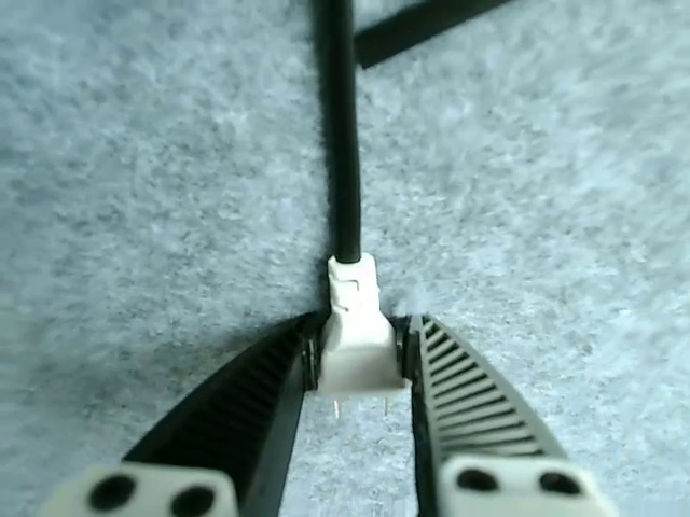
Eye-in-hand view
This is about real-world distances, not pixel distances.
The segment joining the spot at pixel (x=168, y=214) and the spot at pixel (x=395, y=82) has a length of 4.6 centimeters.
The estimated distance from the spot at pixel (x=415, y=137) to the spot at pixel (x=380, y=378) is 6.3 centimeters.
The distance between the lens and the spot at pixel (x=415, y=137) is 8.2 centimeters.
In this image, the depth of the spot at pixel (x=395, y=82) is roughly 7.4 centimeters.
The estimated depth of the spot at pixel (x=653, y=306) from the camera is 12.4 centimeters.
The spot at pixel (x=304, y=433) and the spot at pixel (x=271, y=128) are 10.9 centimeters apart.
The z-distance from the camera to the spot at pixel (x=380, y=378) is 12.0 centimeters.
